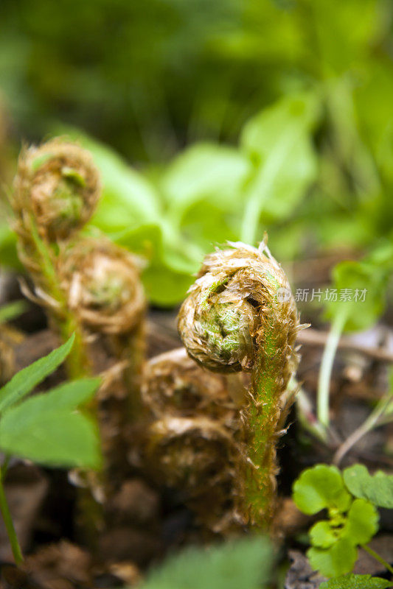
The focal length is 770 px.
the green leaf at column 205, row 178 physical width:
2 in
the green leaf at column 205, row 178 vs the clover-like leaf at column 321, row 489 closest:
the clover-like leaf
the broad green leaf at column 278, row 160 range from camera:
14 in
